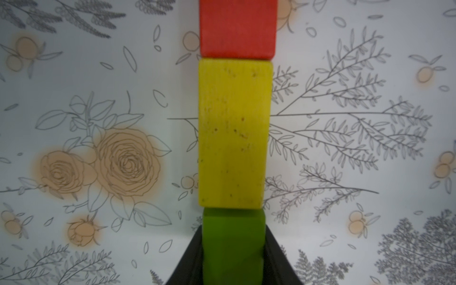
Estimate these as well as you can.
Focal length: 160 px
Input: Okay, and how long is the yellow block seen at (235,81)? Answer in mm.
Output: 58 millimeters
